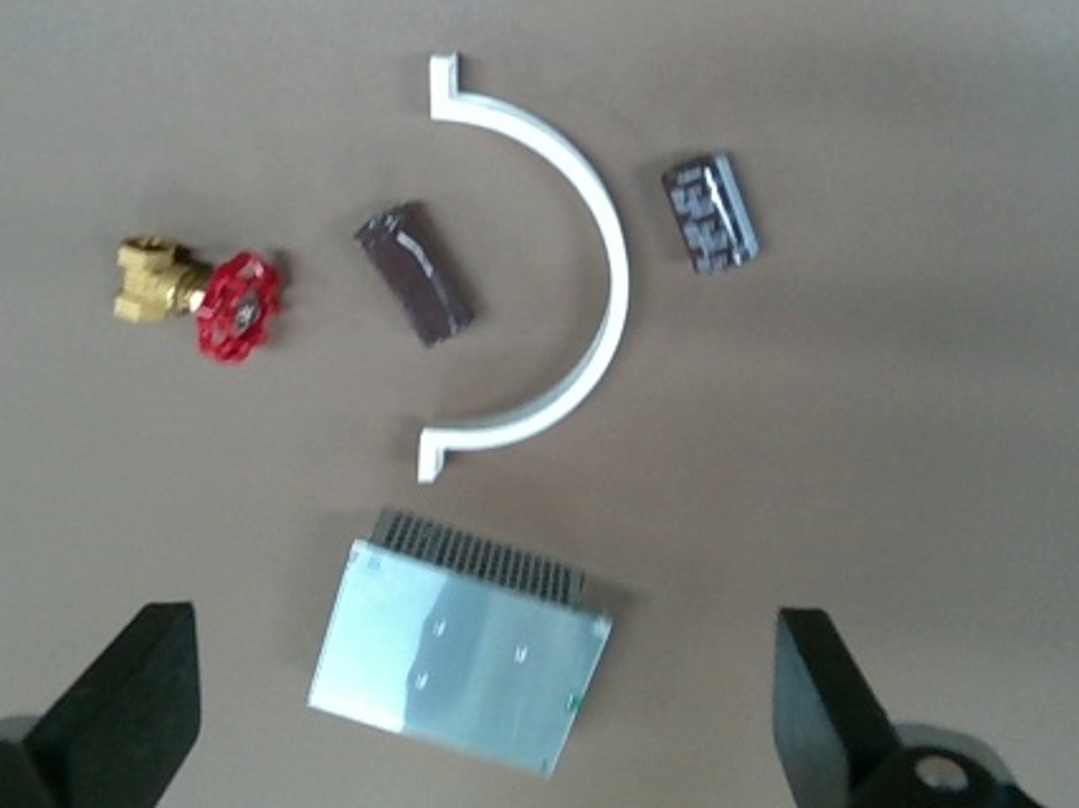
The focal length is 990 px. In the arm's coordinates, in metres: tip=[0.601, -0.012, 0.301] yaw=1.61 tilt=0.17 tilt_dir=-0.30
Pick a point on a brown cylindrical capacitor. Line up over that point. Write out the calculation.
Brown cylindrical capacitor: at (416, 277)
Spot straight below the gripper: (562, 260)
Error right in the picture ≈ -0.064 m
Error up in the picture ≈ -0.001 m
Picture right, in the arm's axes = (cos(yaw), sin(yaw)) = (cos(1.61), sin(1.61)) = (-0.039, 0.999)
Picture up, in the arm's axes = (-sin(yaw), cos(yaw)) = (-0.999, -0.039)
Move = error right * picture right + error up * picture up = -0.064 * (-0.039, 0.999) + (-0.001) * (-0.999, -0.039) = (0.003, -0.064) m
New position = tip + move = (0.601, -0.012) + (0.003, -0.064) = (0.604, -0.076) m
Length of the move = sqrt(0.003^2 + (-0.064)^2) = 0.064 m
Lined up to begin with (within 0.02 m)? 0.064 >= 0.02, so no
